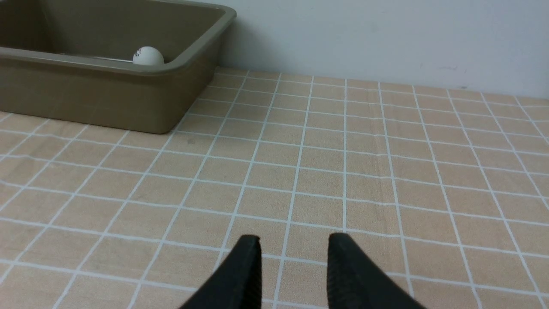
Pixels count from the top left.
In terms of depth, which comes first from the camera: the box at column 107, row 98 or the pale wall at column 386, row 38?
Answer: The box.
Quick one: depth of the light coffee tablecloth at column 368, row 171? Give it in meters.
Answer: 0.396 meters.
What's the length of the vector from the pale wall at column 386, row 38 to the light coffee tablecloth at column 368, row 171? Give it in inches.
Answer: 9.3 inches.
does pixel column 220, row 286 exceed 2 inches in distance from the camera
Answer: Yes.
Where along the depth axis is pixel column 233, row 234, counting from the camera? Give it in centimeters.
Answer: 31.6 centimeters.
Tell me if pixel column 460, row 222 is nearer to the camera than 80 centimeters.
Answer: Yes.
